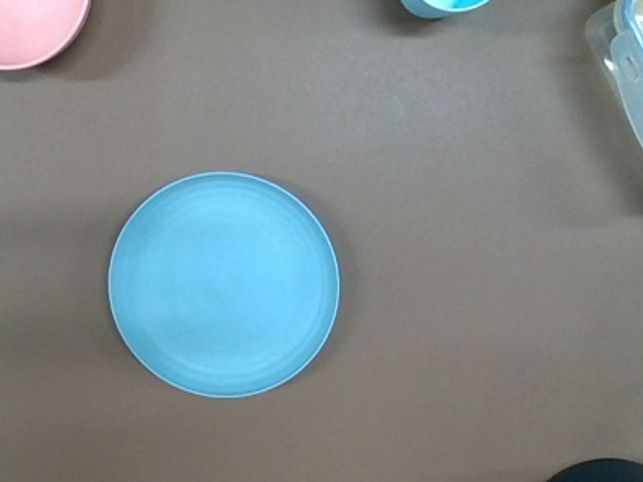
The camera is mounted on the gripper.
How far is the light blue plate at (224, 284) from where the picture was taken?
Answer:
56.8 centimetres
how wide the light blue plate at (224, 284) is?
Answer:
20.5 centimetres
